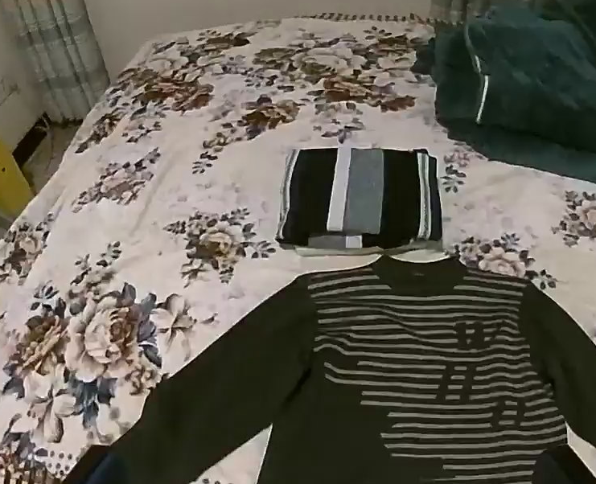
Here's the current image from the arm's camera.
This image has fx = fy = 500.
Give the pixel coordinates of the floral bed.
x=132, y=274
